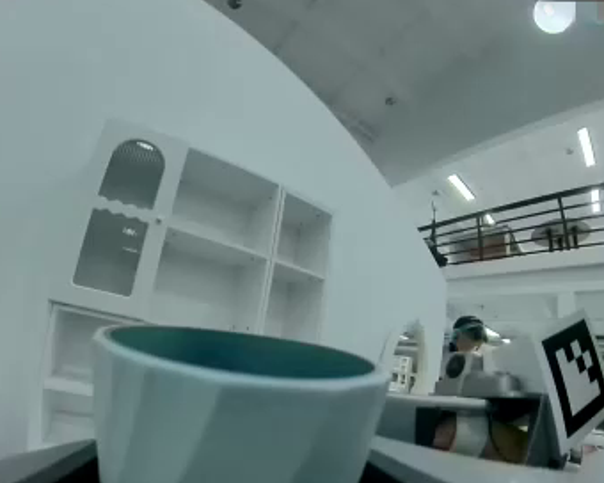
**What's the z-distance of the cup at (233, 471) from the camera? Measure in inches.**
Approx. 1.5 inches.

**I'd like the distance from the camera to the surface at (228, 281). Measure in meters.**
Approx. 1.098 meters.

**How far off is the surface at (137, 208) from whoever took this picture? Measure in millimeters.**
Approx. 722 millimeters.

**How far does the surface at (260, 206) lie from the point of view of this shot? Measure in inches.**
Approx. 45.7 inches.

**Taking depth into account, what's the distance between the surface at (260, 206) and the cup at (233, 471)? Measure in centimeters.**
Approx. 115.1 centimeters.

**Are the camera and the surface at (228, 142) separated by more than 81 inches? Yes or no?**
No.

